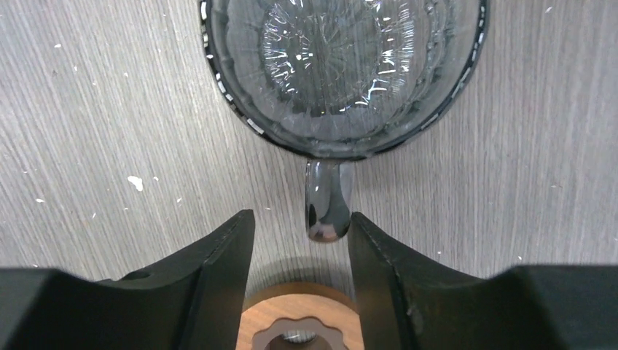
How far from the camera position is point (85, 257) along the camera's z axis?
0.209 m

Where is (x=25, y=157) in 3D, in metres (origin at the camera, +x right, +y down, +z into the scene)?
(-0.167, -0.013, 0.186)

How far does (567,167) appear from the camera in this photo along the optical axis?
19.7 centimetres

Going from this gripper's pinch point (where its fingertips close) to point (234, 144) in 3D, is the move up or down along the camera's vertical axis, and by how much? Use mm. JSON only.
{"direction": "up", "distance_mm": 38}

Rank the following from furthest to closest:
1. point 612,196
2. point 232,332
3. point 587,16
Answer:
point 612,196, point 587,16, point 232,332

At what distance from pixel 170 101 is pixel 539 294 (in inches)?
7.31

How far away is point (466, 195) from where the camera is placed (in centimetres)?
20.2

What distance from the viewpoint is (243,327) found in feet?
0.648

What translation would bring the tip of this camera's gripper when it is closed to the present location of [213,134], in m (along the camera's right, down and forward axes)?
(-0.050, -0.044, 0.035)

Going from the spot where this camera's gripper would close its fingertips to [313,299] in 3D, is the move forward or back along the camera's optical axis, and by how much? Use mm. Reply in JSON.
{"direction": "forward", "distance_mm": 43}

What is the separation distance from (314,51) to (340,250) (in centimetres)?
12.6

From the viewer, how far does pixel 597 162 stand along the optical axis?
197mm

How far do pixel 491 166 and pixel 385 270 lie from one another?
6.11 inches

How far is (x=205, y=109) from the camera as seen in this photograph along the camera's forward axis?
0.180 m

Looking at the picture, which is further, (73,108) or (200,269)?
(73,108)

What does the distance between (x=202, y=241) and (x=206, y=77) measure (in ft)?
0.353

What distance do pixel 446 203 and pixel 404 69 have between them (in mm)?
90

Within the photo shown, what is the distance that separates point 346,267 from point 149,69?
0.566 feet

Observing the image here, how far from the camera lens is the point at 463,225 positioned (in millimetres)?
209

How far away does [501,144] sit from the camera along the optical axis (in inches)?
7.52

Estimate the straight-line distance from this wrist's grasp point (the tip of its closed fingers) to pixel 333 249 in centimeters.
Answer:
7.2

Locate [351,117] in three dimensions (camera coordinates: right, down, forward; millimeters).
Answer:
(26, -35, 179)

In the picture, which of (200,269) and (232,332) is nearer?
(200,269)

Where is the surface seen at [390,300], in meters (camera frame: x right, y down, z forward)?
(0.020, 0.028, 0.073)

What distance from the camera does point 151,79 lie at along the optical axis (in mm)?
174

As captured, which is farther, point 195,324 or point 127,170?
point 127,170

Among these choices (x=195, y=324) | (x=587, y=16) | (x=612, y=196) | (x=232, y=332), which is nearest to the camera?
(x=195, y=324)
